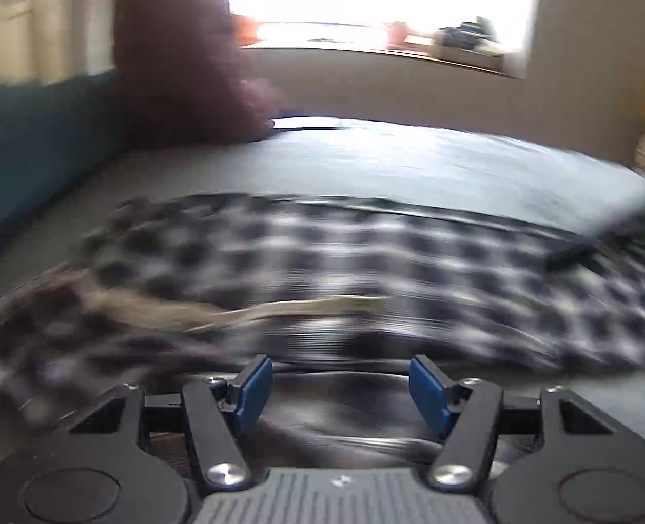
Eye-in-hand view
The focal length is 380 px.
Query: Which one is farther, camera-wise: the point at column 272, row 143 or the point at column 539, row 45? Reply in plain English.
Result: Ranking the point at column 272, row 143 and the point at column 539, row 45 by depth, the farther comes out as the point at column 539, row 45.
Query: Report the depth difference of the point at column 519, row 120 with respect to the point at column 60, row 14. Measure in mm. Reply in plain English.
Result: In this image, the point at column 519, row 120 is behind the point at column 60, row 14 by roughly 558 mm.
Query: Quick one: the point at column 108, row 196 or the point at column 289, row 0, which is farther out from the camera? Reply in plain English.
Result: Comparing the point at column 108, row 196 and the point at column 289, row 0, the more distant object is the point at column 289, row 0.
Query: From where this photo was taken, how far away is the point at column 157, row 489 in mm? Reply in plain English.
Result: The point at column 157, row 489 lies at roughly 53 mm from the camera.
